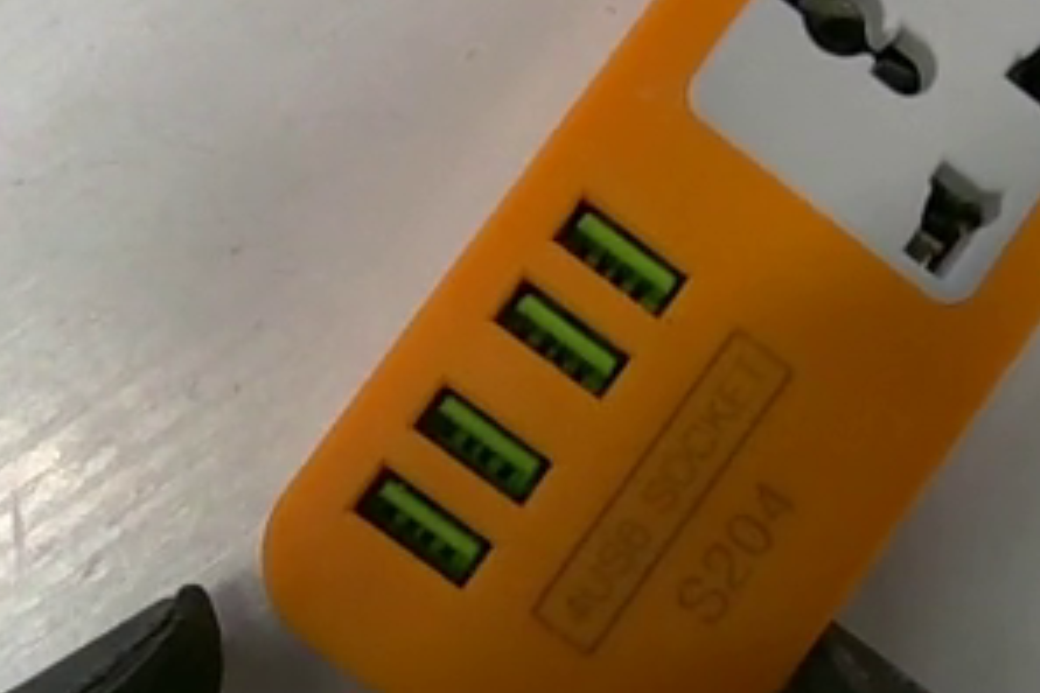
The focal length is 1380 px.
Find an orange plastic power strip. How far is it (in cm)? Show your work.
Location: (635, 449)
Edge pixels: (628, 38), (1030, 331)
Span in the image = sqrt((1030 - 628)^2 + (331 - 38)^2) = 497 px
True span: about 4.7 cm
Depth = focal length * true span / span in the image = 1380 * 4.7 / 497 = 13.1 cm
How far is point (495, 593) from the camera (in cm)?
12.6
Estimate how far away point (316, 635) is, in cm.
12.5
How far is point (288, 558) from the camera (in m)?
0.12
